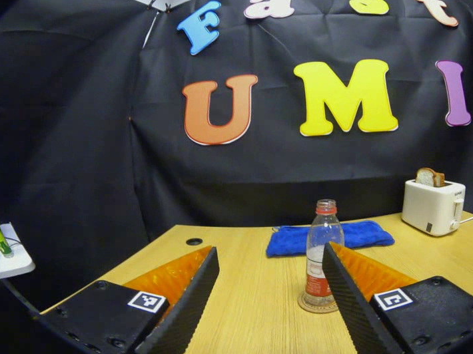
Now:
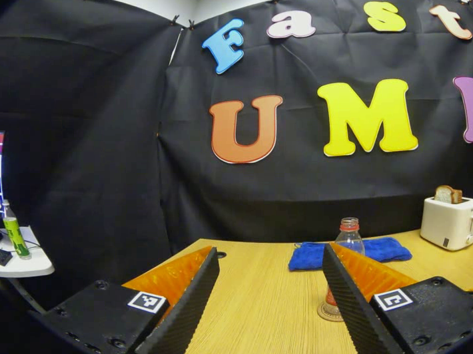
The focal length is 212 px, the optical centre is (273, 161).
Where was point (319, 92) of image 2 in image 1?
[295, 70]
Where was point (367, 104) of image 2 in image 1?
[345, 83]
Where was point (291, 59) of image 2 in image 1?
[268, 39]
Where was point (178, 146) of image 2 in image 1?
[151, 130]
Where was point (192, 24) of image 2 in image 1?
[168, 8]
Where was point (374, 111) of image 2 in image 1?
[352, 91]
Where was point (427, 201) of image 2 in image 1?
[408, 183]
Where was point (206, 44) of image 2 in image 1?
[181, 26]
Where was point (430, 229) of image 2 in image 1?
[412, 213]
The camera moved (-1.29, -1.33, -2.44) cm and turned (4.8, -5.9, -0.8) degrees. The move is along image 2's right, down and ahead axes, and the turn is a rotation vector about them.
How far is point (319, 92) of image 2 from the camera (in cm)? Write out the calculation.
Match in image 1: (295, 70)
Lens distortion: too large to triangulate
Depth by eye ≈ 70.0 cm
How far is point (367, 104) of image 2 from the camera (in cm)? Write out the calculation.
Match in image 1: (345, 83)
Lens distortion: too large to triangulate
Depth by eye ≈ 65.4 cm
